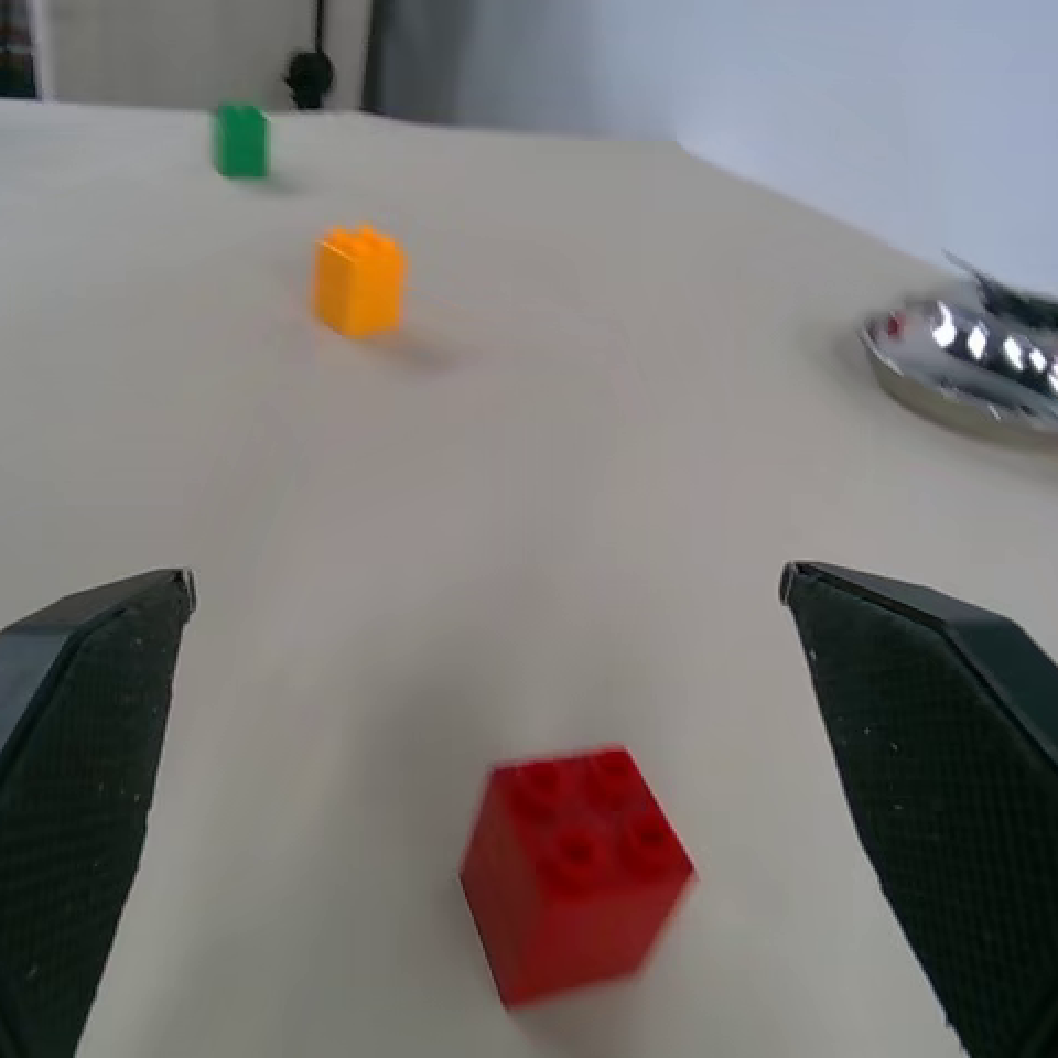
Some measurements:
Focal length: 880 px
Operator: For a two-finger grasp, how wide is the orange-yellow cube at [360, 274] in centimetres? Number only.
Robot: 3.9
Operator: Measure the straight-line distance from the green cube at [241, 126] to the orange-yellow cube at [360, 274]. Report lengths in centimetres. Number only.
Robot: 27.0
